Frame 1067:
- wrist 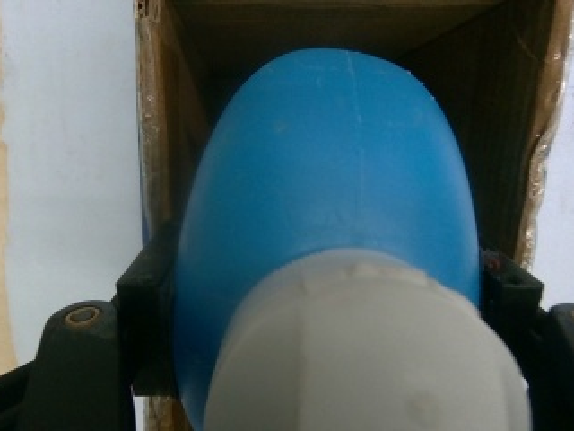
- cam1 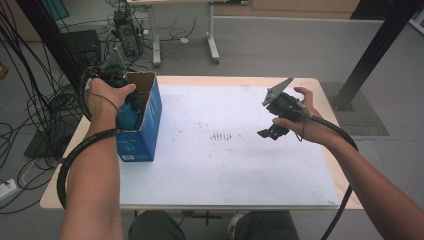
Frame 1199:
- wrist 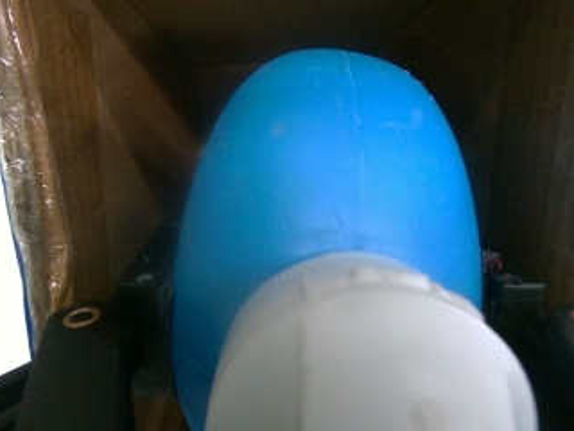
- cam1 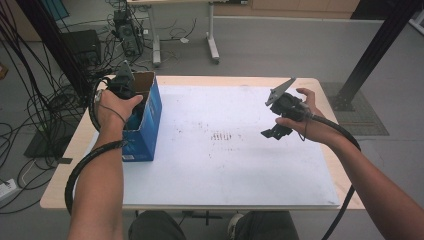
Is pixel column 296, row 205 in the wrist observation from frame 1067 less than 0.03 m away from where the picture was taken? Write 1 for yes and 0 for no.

0

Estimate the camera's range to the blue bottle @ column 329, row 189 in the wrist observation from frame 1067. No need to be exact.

0.07 m.

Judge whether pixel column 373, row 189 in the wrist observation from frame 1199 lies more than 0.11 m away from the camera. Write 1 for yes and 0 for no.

0

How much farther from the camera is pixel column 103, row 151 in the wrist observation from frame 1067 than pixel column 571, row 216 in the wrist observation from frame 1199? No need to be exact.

0.18 m.

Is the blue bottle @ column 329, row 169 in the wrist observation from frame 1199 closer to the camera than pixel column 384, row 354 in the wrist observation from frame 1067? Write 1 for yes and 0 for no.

0

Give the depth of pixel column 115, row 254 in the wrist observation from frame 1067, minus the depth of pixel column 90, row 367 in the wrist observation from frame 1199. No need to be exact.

0.20 m.

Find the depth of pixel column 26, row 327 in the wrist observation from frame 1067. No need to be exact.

0.27 m.

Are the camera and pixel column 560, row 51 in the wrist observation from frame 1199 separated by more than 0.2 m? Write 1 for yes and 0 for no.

0

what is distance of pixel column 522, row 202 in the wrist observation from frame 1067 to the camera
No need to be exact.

0.10 m.

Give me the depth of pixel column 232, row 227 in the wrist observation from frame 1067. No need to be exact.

0.07 m.

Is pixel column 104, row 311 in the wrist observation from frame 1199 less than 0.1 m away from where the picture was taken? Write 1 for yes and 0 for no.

1

